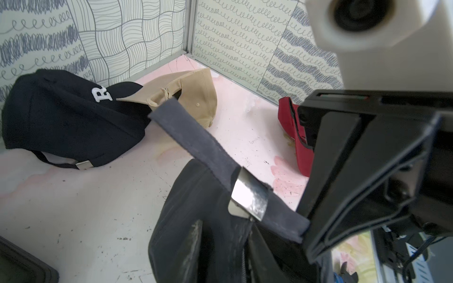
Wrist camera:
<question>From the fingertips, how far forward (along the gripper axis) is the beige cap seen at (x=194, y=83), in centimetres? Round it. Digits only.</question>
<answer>35</answer>
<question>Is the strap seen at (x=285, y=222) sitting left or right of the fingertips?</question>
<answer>right</answer>
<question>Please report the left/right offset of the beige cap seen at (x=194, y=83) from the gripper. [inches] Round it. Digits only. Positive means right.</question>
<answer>-3</answer>
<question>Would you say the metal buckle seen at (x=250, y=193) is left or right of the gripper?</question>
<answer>right</answer>
